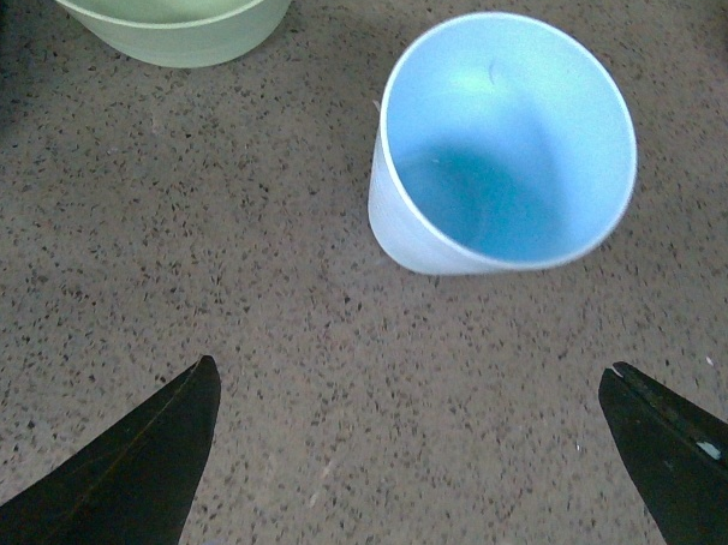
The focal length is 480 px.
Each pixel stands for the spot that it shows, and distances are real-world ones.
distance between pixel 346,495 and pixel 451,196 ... 0.133 m
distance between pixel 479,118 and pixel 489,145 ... 0.015 m
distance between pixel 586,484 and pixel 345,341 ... 0.121 m
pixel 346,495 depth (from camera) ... 0.186 m
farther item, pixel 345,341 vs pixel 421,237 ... pixel 345,341
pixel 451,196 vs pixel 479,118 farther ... pixel 451,196
